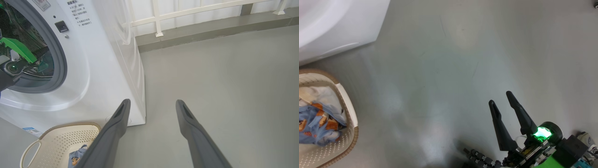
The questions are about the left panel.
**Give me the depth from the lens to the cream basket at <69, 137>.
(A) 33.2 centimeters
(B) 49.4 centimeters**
(B)

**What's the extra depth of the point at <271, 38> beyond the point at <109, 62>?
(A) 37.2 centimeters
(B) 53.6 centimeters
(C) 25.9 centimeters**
(B)

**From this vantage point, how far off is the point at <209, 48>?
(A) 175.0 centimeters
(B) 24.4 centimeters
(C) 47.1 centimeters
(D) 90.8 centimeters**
(D)

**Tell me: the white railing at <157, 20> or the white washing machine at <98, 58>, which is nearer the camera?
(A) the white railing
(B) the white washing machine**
(B)

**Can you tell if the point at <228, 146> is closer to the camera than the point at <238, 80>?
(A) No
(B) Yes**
(B)

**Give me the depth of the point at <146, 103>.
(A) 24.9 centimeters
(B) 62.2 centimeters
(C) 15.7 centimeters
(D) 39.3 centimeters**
(B)

